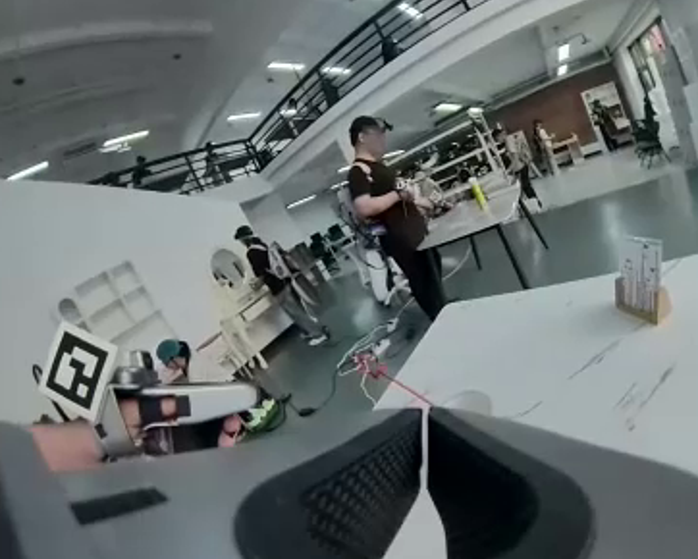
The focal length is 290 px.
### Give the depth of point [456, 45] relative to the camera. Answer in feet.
roughly 9.3 feet

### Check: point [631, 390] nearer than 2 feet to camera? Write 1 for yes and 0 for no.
1

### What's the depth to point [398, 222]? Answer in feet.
roughly 6.0 feet

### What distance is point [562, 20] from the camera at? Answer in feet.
roughly 8.1 feet

